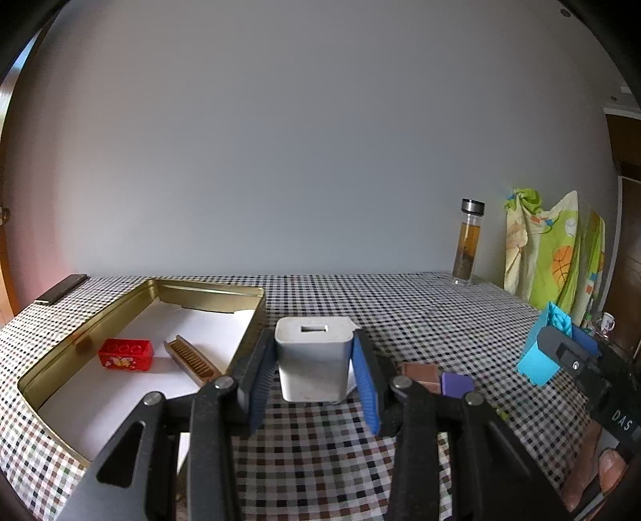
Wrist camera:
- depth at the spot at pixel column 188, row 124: 15.3 inches
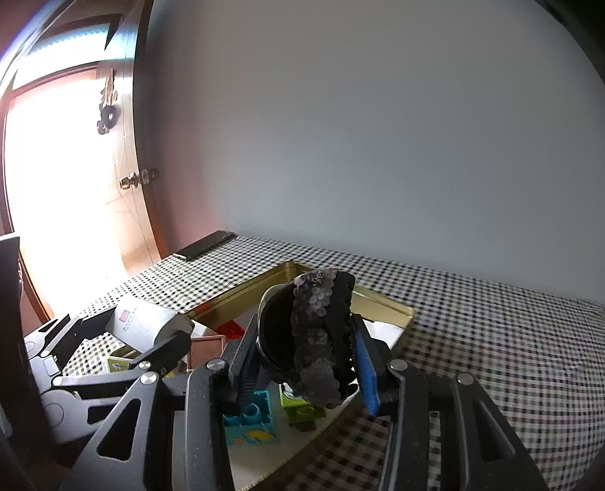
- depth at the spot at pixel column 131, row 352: 6.8 inches
